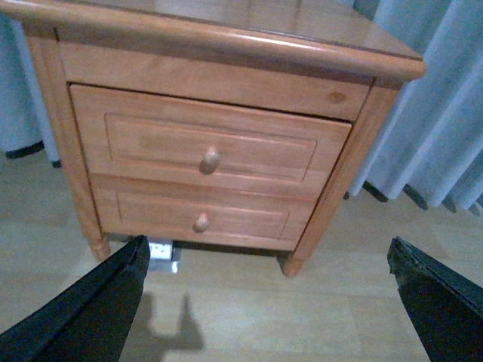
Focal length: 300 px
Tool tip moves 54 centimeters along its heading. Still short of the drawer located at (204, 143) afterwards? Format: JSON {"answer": false}
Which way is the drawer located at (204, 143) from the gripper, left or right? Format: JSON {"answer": "left"}
